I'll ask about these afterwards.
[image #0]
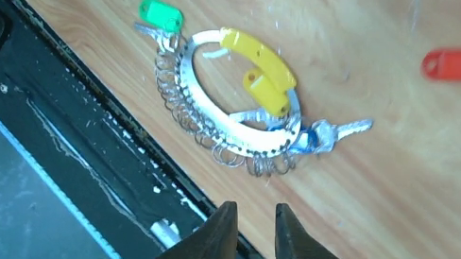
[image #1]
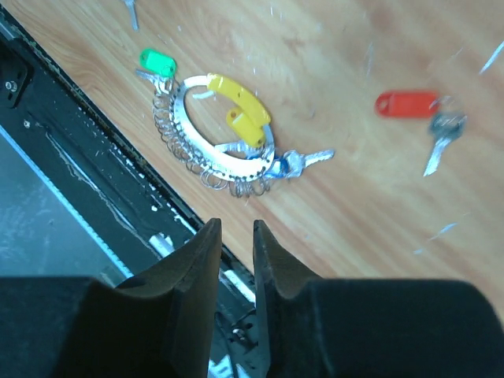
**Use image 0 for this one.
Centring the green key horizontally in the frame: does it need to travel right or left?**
Right

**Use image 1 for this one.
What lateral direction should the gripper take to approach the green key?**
Left

